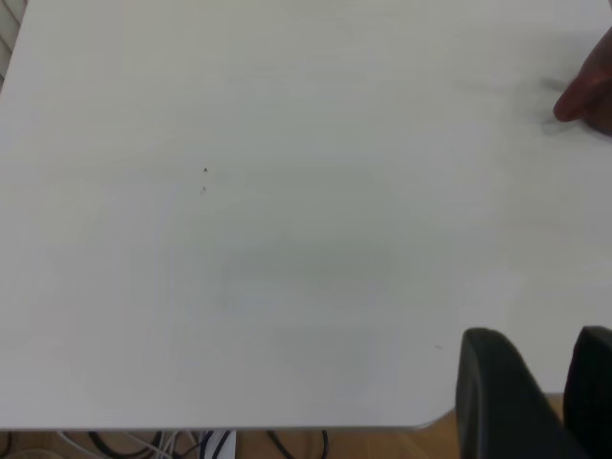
Operator: Is it the spot at (527,78) or the spot at (450,406) that's farther from the camera?
Robot: the spot at (527,78)
Operator: please estimate depth for the spot at (362,400)
Robot: approx. 46 cm
Operator: From where this photo was taken, how far away is the spot at (34,163)?
Robot: approx. 57 cm
